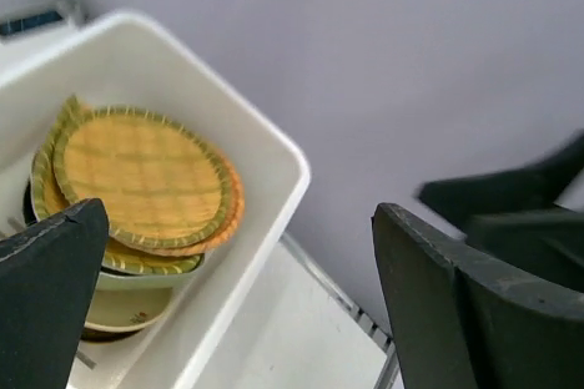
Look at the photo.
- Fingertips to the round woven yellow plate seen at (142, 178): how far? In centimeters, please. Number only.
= 36.0
